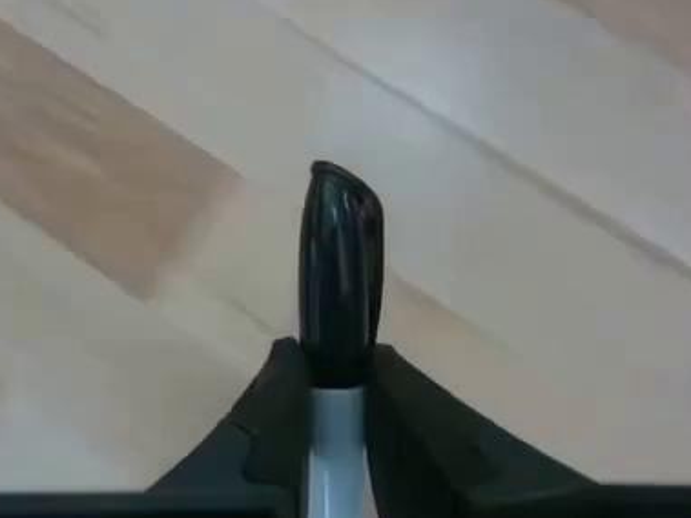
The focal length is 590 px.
Q1. how far is the surface at x=467, y=263 from the surface at x=22, y=33 in real life
Report lengths in cm.
A1. Around 14.6cm.

Q2. Say the depth of the surface at x=22, y=33. Report lengths in cm.
A2. I'd say 16.7cm.

Q3. Which sits closer to the camera, the surface at x=247, y=0 or the black cap @ x=341, y=259, in this frame?
A3. The closer one is the black cap @ x=341, y=259.

Q4. how far is the surface at x=247, y=0 from the surface at x=367, y=385 in real life
Report lengths in cm.
A4. Somewhere around 12.3cm.

Q5. The surface at x=467, y=263 and the surface at x=270, y=480: which one is nearer to the camera?
A5. The surface at x=270, y=480 is closest.

